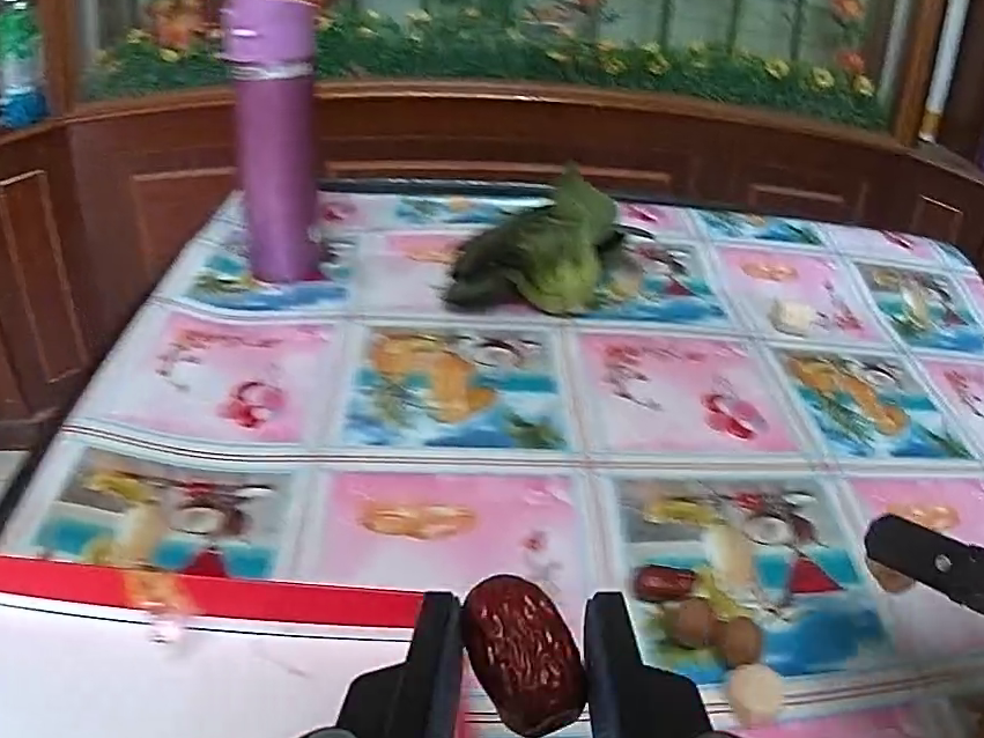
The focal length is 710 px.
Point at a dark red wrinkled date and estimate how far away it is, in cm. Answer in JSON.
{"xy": [523, 656], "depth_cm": 11.1}
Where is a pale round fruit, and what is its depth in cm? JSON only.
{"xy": [757, 694], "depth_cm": 26.3}
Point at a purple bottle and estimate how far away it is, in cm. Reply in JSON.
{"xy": [278, 139], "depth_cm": 45.8}
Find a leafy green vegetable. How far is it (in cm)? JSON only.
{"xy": [544, 255], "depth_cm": 47.0}
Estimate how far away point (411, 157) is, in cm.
126.3
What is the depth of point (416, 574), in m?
0.318
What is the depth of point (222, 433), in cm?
38.0
